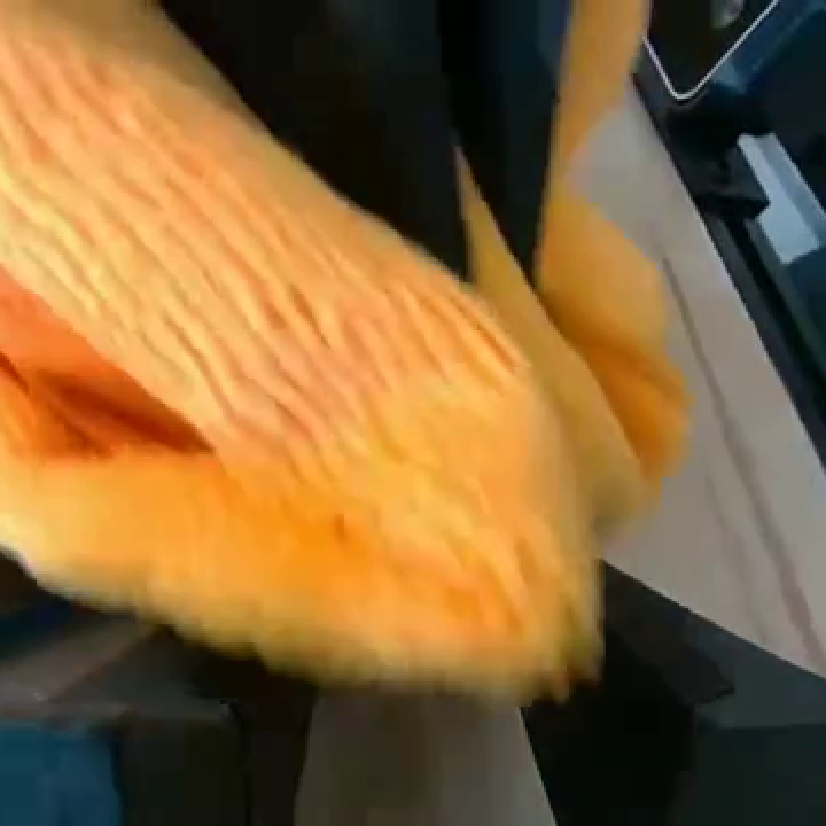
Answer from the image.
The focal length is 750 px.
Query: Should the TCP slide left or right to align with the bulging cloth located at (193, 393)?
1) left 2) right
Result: 1) left
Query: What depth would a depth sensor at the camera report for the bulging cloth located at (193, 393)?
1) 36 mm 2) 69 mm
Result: 2) 69 mm
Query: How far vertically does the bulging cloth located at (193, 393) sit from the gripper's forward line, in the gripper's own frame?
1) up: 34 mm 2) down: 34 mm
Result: 1) up: 34 mm
